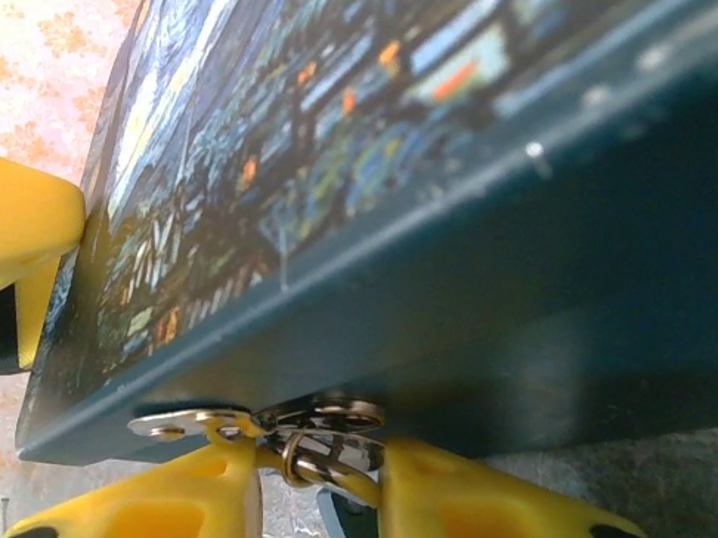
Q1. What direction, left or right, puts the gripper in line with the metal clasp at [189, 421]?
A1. left

